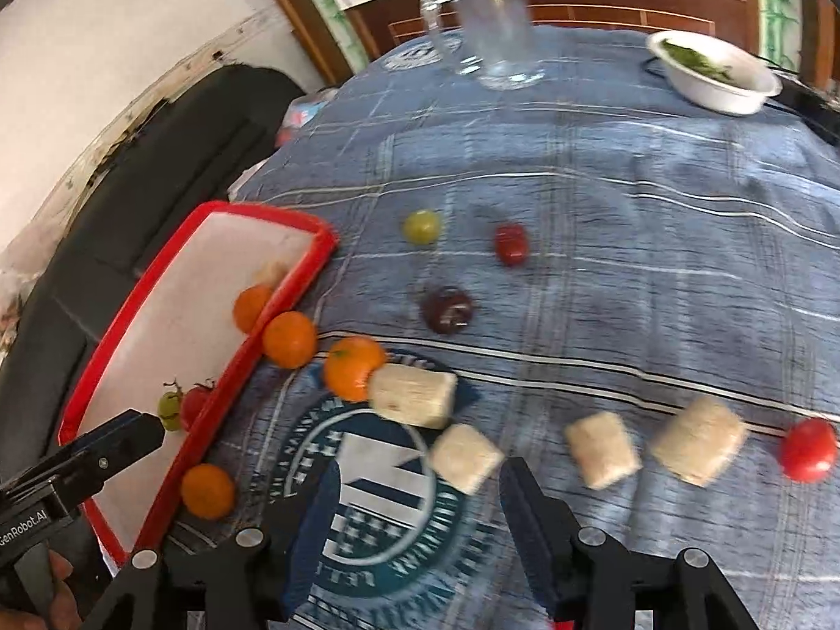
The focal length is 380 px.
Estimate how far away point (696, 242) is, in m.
0.176
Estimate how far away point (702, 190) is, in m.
0.190
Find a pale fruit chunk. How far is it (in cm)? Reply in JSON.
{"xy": [598, 439], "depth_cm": 13.8}
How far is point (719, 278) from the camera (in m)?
0.162
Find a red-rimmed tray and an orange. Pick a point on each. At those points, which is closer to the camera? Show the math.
Red-rimmed tray: pixel (171, 329), depth ≈ 29.1 cm
Orange: pixel (354, 357), depth ≈ 19.0 cm
Comparison: 19.0 < 29.1
Closer: orange
